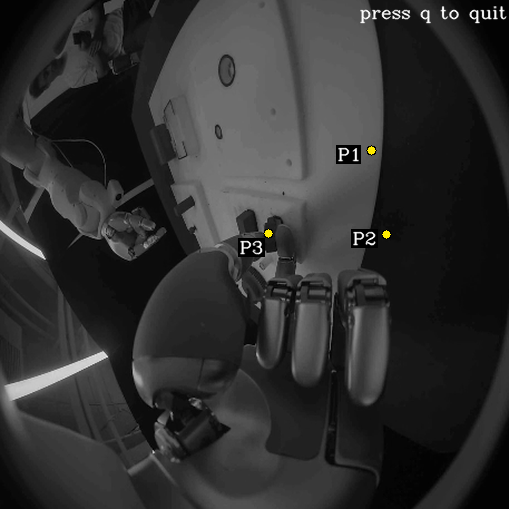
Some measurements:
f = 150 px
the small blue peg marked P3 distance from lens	13.2 cm
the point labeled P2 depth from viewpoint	8.0 cm
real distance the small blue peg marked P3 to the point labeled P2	9.4 cm
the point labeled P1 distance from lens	6.3 cm
